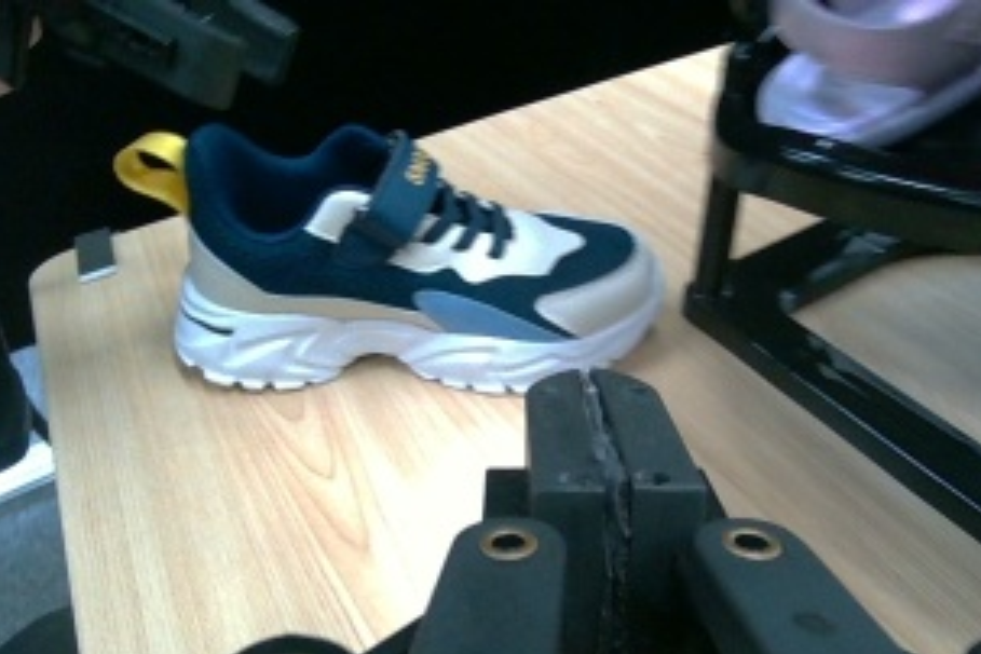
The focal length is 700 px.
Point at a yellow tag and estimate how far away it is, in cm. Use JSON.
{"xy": [147, 163], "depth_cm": 29.3}
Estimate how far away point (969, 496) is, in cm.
24.5
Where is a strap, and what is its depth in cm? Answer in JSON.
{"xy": [383, 228], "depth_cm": 26.5}
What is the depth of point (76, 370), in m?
0.343
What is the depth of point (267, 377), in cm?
31.7
